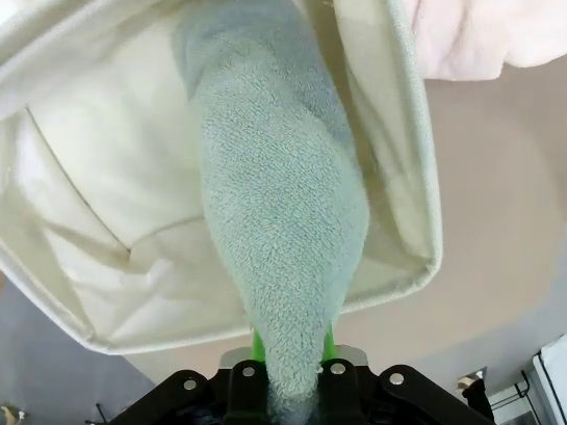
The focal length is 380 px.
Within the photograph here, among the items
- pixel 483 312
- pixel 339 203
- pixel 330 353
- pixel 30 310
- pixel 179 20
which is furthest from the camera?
pixel 30 310

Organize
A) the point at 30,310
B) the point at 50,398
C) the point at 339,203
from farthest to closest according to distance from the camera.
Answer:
1. the point at 50,398
2. the point at 30,310
3. the point at 339,203

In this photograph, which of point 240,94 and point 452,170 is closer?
point 240,94

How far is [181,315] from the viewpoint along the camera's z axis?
0.909ft

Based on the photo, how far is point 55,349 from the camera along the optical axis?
1954mm

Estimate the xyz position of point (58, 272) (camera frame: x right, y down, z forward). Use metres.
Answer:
(-0.189, 0.049, 0.275)

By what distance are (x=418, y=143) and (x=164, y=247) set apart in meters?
0.242

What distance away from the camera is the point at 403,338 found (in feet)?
1.706

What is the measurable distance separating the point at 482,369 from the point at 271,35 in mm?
3529

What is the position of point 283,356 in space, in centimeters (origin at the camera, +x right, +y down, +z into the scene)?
(0.0, 4.4, 10.8)

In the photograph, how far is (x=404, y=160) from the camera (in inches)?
7.73

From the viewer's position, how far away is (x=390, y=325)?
0.495 metres

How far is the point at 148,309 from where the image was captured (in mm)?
290

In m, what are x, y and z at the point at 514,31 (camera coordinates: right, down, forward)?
(0.141, -0.113, 0.181)

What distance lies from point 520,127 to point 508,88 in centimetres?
5.0

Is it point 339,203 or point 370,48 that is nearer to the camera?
point 339,203

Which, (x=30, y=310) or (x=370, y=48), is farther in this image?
(x=30, y=310)

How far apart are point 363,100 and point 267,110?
0.083 metres

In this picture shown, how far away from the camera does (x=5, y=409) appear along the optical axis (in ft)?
8.145

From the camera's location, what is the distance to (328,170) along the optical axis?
0.140 meters

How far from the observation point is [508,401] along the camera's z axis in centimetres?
330.2

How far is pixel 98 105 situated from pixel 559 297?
10.411 ft

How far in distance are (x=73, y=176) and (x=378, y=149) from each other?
254 mm
